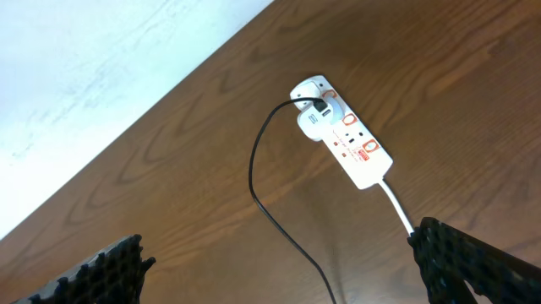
(1) how far do I still have to push forward to be even with the boxy white adapter located at (330, 122)
Measure in cm.
Solution: 32.1
(2) Identify whether the boxy white adapter located at (330, 122) is left or right of the gripper in the image.
Solution: right
